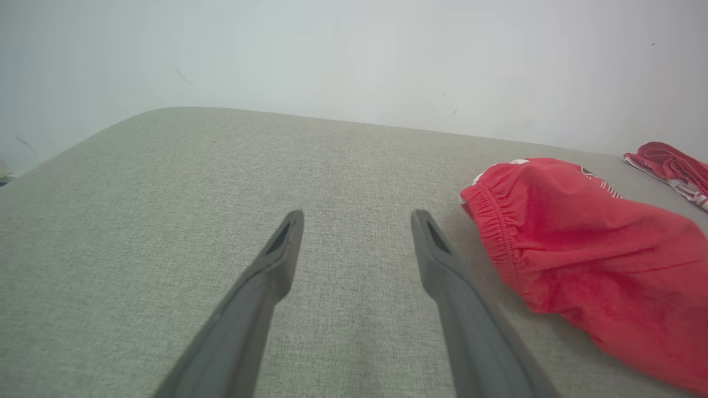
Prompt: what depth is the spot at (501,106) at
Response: 60.9cm or so.

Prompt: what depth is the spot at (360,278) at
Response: 20.3cm or so.

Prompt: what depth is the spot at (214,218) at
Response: 23.0cm or so.

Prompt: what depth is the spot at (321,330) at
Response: 17.4cm or so.

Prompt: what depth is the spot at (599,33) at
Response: 51.9cm or so.

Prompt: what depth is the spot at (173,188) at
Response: 25.6cm or so.

